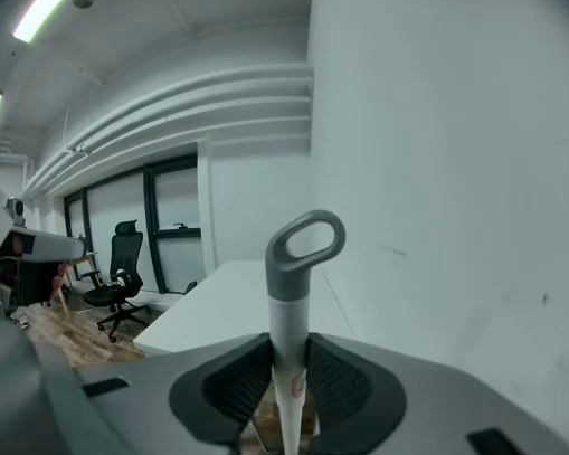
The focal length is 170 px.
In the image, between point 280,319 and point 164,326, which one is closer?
point 280,319

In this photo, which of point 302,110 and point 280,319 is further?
point 302,110

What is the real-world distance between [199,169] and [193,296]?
1.329 metres

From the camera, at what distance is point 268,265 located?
82 millimetres

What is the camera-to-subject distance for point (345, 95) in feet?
1.412

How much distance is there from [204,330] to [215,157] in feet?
5.137

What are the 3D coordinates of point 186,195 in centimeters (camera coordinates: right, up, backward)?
(-118.0, 41.2, -188.7)

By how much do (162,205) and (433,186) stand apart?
8.176 feet

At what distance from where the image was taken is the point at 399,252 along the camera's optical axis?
220 millimetres

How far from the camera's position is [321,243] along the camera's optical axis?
3.015 ft

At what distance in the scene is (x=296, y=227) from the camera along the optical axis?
7.9 cm

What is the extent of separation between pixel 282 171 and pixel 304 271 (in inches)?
60.77

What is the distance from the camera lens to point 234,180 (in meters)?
1.555

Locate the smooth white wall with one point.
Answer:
[466, 182]

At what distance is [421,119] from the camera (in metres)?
0.159

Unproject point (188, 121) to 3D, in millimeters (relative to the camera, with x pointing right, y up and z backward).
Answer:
(-972, 1106, -1485)

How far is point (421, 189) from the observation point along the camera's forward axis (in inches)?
6.88
